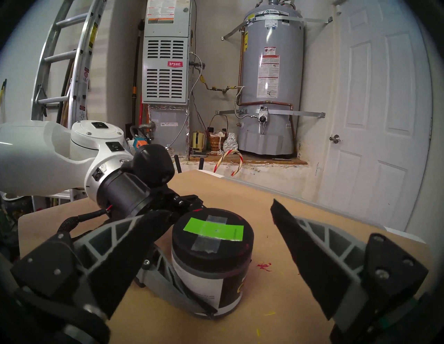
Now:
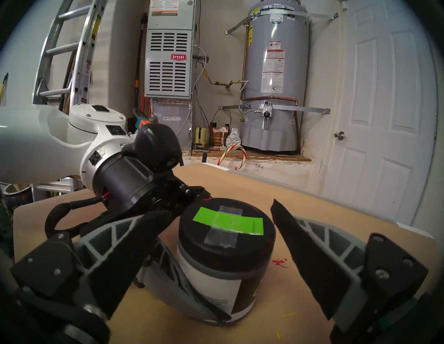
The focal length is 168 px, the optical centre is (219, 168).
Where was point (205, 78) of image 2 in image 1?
[202, 83]
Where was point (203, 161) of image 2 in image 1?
[200, 167]
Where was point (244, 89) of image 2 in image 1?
[240, 94]
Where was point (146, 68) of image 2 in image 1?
[143, 75]
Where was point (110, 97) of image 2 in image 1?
[108, 104]
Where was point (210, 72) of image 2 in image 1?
[207, 77]
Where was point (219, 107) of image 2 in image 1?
[216, 112]
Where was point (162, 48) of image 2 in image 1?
[159, 56]
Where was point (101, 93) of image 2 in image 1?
[99, 100]
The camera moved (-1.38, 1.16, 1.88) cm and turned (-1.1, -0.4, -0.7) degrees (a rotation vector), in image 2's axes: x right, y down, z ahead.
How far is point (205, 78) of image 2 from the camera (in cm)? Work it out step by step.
Match in image 1: (202, 83)
Lens distortion: small
With the camera's turn undone = (202, 83) rotated by (1.1, 0.4, 0.7) degrees = (204, 79)
Parallax in x = 204 - 205 = -1 px, too small to triangulate
Estimated depth ≈ 186.4 cm
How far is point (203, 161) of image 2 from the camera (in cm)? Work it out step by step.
Match in image 1: (200, 167)
Lens distortion: small
With the camera's turn undone = (200, 167) rotated by (1.1, 0.4, 0.7) degrees = (201, 164)
Parallax in y = 164 - 161 = 3 px, too small to triangulate
Estimated depth ≈ 115.9 cm
